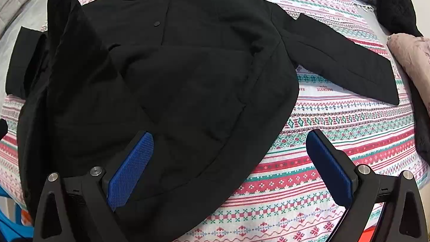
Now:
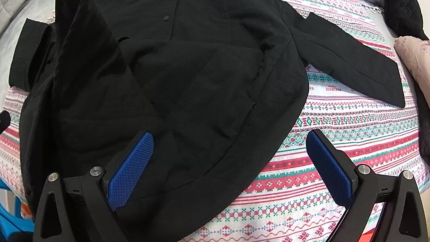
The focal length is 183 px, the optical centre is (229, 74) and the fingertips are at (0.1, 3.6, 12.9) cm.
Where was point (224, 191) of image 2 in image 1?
[215, 193]
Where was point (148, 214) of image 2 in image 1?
[146, 215]
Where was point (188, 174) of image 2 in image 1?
[181, 176]
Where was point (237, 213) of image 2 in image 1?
[230, 214]
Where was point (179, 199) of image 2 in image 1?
[172, 201]
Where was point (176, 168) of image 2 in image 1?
[169, 171]
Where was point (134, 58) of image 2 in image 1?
[125, 65]
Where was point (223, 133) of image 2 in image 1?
[214, 136]
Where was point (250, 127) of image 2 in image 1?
[240, 129]
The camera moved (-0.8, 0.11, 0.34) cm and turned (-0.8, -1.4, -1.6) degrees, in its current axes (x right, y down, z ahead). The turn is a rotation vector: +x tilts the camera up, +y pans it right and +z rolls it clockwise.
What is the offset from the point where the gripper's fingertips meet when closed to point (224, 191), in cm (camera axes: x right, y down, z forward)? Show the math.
Match in image 1: (215, 193)
Lens distortion: too large to triangulate
Estimated depth ≈ 16.5 cm
Right of the camera ≈ -0.5 cm
Down from the camera ≈ 12.4 cm
From the fingertips = (right, down, depth) - fingertips = (-0.5, 12.4, 16.5) - (0.1, 3.6, 12.9) = (-0.6, 8.8, 3.6) cm
Between the fingers? no
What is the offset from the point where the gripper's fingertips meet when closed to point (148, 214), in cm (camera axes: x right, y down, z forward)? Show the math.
Match in image 1: (146, 215)
Lens distortion: too large to triangulate
Estimated depth ≈ 13.5 cm
Right of the camera ≈ -8.4 cm
Down from the camera ≈ 14.6 cm
From the fingertips = (right, down, depth) - fingertips = (-8.4, 14.6, 13.5) - (0.1, 3.6, 12.9) = (-8.5, 11.0, 0.6) cm
Between the fingers? no
